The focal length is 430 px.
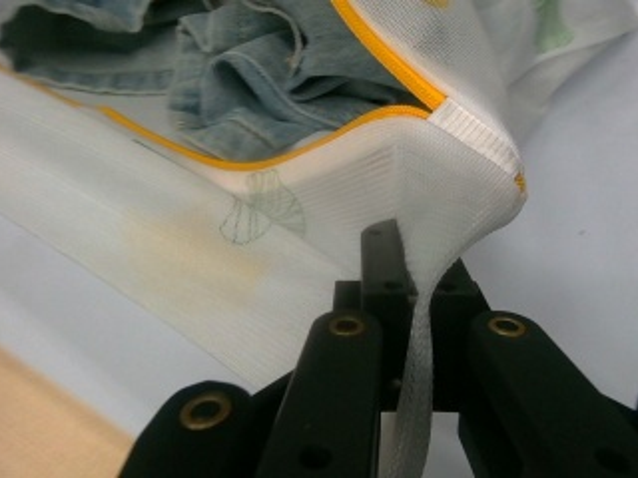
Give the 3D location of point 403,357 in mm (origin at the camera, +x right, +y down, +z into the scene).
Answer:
(16, 22, 79)

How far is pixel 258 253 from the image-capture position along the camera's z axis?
0.612 ft

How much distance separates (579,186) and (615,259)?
0.131ft

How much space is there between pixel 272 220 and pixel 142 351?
0.078 m

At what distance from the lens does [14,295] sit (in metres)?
0.209

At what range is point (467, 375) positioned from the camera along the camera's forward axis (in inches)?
2.90

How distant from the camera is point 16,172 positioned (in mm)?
229

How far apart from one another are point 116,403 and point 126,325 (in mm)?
32

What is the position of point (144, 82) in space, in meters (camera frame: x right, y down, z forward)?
(-0.088, -0.079, 0.227)

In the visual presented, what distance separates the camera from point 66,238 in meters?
0.214

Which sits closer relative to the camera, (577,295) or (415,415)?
(415,415)

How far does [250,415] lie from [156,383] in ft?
0.467

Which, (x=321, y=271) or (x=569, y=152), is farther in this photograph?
(x=569, y=152)

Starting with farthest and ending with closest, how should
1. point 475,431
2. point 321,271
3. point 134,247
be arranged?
1. point 134,247
2. point 321,271
3. point 475,431

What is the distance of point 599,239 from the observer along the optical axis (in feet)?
0.611

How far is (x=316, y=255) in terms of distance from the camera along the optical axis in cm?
17.9

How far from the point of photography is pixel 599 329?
16.9cm
